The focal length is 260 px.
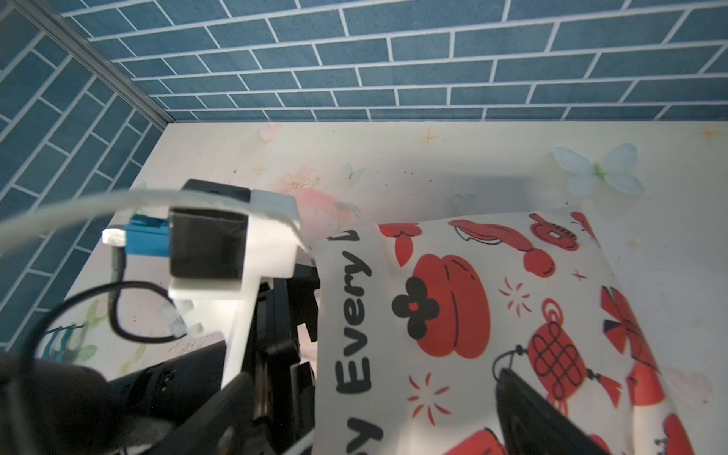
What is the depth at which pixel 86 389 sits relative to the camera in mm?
110

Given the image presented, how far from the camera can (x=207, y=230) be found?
0.095m

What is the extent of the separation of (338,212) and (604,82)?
43.0 centimetres

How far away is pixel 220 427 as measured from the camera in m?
0.076

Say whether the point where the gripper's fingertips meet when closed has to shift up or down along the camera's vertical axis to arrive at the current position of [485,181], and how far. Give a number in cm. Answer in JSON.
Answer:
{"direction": "up", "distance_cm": 13.4}

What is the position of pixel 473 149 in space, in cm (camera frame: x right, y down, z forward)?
(17.1, -13.8, 42.4)

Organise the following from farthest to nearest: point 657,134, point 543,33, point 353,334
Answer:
1. point 657,134
2. point 543,33
3. point 353,334

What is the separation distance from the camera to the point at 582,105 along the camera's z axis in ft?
1.329

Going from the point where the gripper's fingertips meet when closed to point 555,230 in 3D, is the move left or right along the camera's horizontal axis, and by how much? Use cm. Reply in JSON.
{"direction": "right", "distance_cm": 15.9}

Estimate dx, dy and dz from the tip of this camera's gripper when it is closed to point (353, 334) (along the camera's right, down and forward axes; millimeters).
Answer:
(-8, -2, 44)

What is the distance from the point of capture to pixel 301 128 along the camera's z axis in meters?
0.534

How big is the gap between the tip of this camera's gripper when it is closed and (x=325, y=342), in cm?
4.3

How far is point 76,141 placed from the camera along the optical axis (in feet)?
1.765

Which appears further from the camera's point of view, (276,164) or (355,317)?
(276,164)

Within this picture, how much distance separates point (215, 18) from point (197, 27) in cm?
4.8

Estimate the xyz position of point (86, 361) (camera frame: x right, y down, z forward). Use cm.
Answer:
(-48.3, 19.4, 43.4)

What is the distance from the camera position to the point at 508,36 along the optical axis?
0.344 m

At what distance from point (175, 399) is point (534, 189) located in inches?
17.55

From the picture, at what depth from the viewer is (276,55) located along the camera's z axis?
1.480ft

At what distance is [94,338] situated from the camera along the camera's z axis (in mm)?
449

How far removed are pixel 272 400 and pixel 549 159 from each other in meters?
0.453

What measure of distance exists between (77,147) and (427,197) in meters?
0.730

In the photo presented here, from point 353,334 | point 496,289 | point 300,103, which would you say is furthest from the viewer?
point 300,103

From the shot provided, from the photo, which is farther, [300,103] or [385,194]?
[300,103]

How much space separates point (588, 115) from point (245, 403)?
571 mm

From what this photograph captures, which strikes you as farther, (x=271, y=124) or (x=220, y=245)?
(x=271, y=124)

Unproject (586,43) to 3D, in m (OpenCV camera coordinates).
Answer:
(0.278, -0.237, 0.332)
